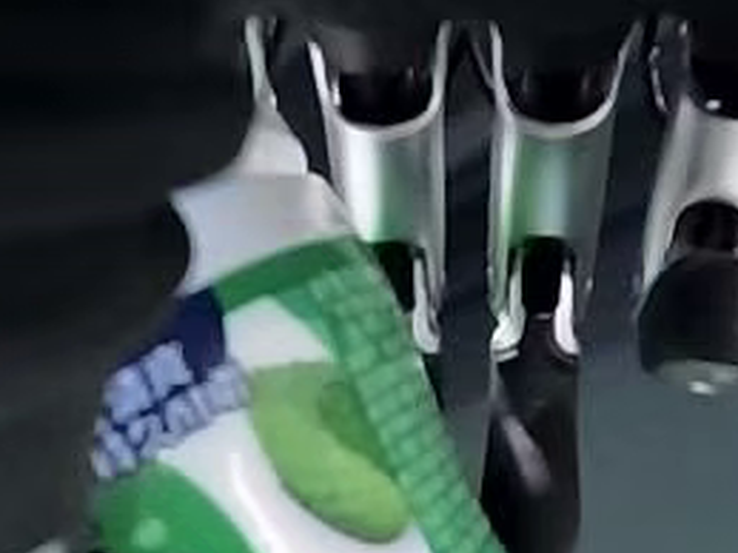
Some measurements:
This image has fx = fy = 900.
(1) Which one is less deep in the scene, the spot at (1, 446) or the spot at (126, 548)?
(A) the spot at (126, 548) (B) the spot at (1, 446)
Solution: (B) the spot at (1, 446)
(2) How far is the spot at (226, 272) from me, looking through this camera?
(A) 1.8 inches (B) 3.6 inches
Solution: (B) 3.6 inches
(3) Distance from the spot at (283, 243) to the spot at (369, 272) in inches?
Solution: 0.4 inches
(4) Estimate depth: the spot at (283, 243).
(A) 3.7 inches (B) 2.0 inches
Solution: (A) 3.7 inches
